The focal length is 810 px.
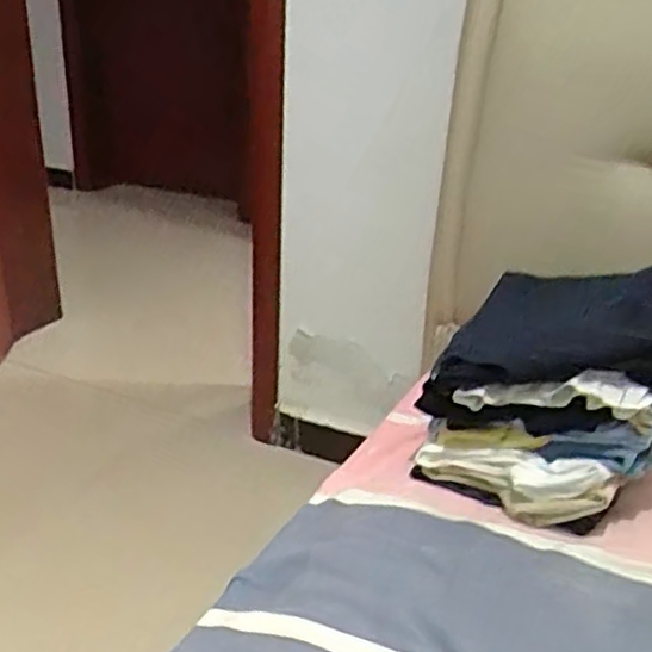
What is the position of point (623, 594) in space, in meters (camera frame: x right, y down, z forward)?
(0.313, 0.282, 0.834)

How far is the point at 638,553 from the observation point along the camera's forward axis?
35.11 inches

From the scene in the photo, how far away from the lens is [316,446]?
6.214 ft

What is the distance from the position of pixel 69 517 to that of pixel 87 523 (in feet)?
0.184

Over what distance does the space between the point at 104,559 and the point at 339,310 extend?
40.85 inches

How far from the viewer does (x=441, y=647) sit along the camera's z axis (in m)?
0.761

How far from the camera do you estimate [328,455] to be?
1901 mm

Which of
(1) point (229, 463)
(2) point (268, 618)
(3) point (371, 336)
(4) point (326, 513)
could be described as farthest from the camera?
(1) point (229, 463)

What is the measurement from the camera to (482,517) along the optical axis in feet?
3.124

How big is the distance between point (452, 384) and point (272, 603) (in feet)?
1.034

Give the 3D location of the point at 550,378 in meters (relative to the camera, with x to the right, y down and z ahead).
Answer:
(0.258, 0.060, 0.922)

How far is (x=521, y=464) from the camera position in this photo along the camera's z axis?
94.4cm

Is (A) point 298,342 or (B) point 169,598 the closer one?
(A) point 298,342

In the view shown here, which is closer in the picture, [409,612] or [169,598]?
[409,612]

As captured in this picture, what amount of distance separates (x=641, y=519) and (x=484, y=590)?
0.257 meters

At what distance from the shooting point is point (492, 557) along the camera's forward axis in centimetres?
87.8

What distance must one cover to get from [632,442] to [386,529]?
29.8cm

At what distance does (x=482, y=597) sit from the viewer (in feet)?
2.688

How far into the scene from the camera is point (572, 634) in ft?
2.558

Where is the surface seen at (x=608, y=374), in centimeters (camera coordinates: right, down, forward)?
(31.4, 5.4, 89.1)

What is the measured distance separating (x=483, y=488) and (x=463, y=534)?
7.7 centimetres

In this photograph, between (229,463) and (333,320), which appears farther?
(229,463)

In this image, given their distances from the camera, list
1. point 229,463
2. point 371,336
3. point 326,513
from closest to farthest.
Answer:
point 326,513
point 371,336
point 229,463
